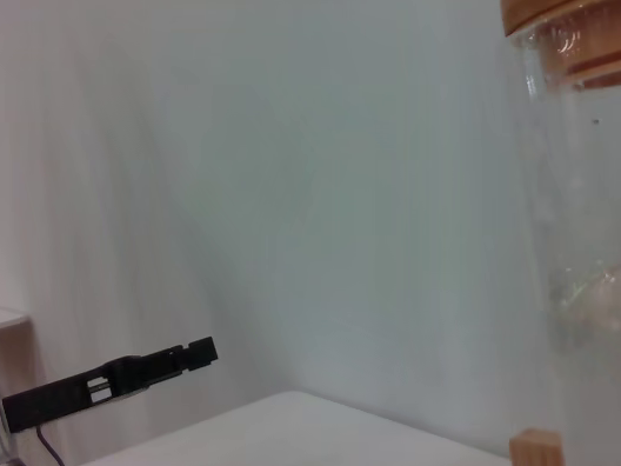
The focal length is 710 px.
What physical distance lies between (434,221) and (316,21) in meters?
0.234

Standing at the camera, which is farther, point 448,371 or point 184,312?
point 184,312

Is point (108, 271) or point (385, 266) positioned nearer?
point (385, 266)

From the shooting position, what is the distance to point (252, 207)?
0.867m

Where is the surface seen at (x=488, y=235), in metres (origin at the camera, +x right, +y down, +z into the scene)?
(0.146, 0.002, 0.581)

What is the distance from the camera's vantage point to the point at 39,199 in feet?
5.118

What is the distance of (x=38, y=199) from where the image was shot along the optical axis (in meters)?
1.568

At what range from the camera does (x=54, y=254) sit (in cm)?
155.2

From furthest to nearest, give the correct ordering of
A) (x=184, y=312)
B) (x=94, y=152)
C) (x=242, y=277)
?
(x=94, y=152)
(x=184, y=312)
(x=242, y=277)

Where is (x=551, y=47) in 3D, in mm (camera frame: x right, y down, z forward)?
(77, -60, 227)

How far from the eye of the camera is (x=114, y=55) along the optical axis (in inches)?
43.48

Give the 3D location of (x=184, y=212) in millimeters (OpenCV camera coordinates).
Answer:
(-180, -29, 1017)

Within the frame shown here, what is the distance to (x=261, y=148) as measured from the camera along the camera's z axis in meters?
0.824

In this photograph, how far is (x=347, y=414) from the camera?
0.772 metres

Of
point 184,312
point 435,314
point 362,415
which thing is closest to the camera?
point 435,314

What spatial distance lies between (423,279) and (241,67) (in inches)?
13.50

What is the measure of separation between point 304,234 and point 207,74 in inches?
9.95

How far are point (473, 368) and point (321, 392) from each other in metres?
0.249

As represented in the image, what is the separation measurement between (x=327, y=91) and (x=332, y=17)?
7.1cm

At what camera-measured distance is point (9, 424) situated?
471mm

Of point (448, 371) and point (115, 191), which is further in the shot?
point (115, 191)

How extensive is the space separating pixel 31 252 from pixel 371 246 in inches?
47.77

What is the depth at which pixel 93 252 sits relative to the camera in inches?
53.39
